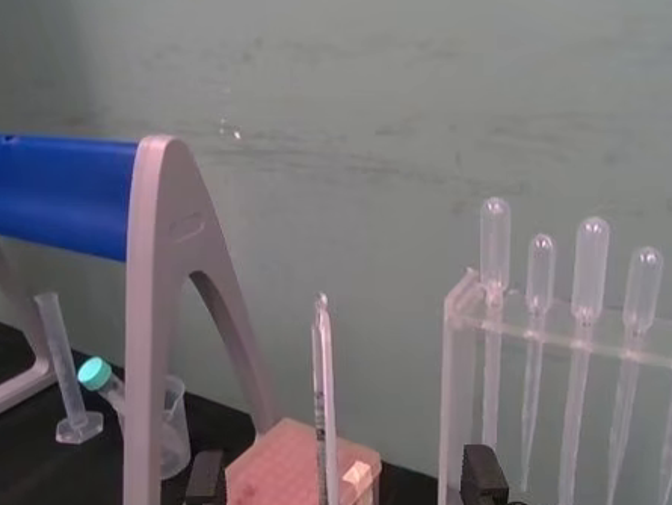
> Is the camera closer to the spot at (483, 182) than to the spot at (266, 219)? Return a boolean.
True
> What's the camera's distance to the spot at (342, 271) (centimeters)?
76.7
> Is the distance from the camera to the spot at (201, 440) smaller than the distance from the camera to the spot at (286, 85)? Return a boolean.
True
> How far away from the viewer does the spot at (387, 443) sit (centimeters)?
81.9
> Are the camera and the spot at (483, 15) separated by more than 100 cm? Return a boolean.
False
